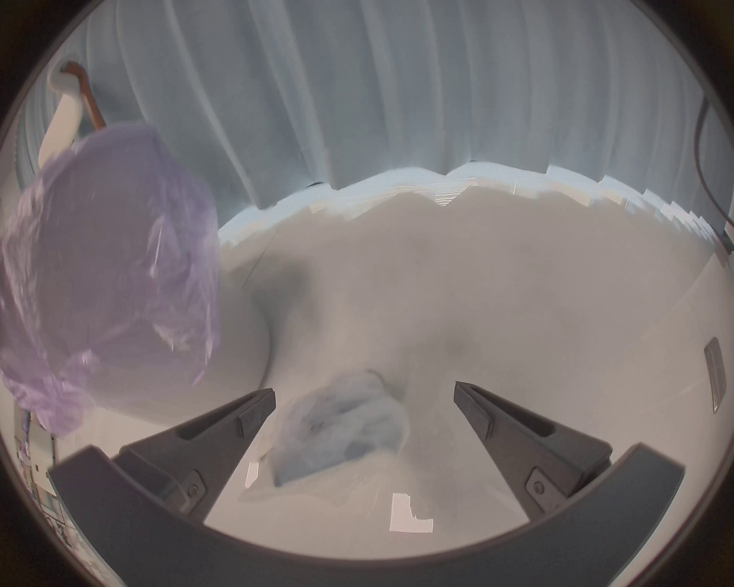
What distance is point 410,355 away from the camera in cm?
16.9

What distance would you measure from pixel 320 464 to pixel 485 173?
53.7 cm

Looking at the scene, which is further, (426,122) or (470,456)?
(426,122)

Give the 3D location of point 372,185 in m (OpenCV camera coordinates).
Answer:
(0.015, -0.242, 0.408)

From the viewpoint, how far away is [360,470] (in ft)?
0.350

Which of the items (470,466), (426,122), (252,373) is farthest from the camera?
(426,122)

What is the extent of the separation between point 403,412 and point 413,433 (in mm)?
17

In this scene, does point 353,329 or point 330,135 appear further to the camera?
point 330,135

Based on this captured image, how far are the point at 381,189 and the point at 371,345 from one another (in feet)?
1.148

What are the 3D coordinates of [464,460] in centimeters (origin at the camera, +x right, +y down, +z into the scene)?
(6.7, 11.4, 10.2)

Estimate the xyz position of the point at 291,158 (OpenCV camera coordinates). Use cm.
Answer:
(-17.7, -31.9, 39.4)

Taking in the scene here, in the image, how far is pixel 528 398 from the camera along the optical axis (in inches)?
4.47

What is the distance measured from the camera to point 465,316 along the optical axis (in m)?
0.176

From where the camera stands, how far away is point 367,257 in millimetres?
271

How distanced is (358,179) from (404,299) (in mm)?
314

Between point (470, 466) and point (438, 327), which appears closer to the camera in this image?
point (470, 466)

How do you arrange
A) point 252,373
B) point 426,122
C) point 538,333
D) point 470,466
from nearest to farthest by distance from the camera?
1. point 470,466
2. point 538,333
3. point 252,373
4. point 426,122

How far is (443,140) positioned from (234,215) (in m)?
0.561

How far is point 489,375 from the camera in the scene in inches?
5.35

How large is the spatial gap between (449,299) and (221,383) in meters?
0.231

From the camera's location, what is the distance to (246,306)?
0.662 ft

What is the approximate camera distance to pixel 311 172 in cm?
43.8

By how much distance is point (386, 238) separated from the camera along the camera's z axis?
0.936 ft
